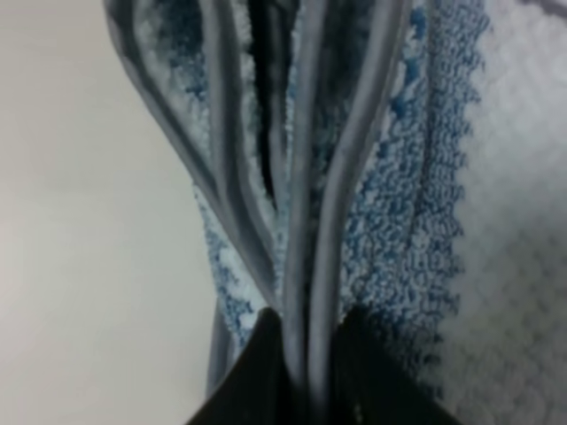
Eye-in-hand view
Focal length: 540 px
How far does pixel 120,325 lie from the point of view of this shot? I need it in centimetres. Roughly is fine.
I'd say 20 centimetres.
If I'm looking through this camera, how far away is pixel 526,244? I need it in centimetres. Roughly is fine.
13 centimetres from the camera.
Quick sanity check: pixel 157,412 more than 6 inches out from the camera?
Yes
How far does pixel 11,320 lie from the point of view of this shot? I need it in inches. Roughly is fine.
About 8 inches from the camera.
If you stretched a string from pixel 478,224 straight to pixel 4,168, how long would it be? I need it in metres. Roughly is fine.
Close to 0.16 metres.
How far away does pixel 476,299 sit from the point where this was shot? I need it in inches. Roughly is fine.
Approximately 5 inches.
